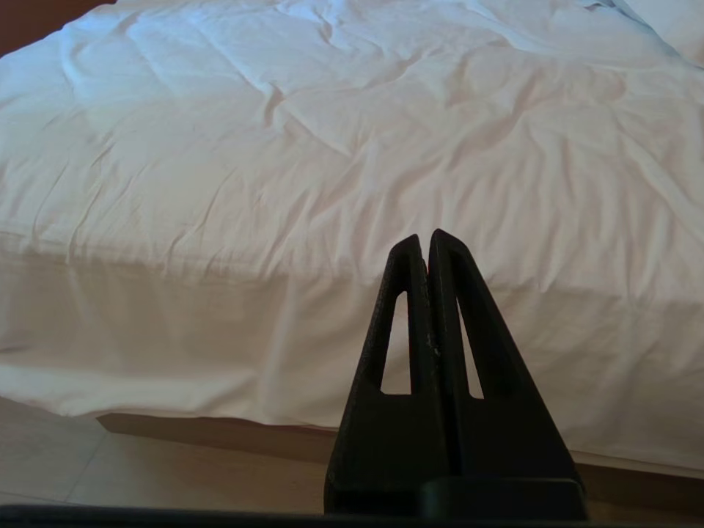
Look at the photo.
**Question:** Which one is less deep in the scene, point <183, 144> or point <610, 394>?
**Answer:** point <610, 394>

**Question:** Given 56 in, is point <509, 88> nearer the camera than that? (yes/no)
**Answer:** yes

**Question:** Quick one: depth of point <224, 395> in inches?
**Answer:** around 22.0 in

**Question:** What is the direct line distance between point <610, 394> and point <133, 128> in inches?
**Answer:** around 23.4 in

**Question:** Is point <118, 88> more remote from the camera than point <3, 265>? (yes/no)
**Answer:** yes

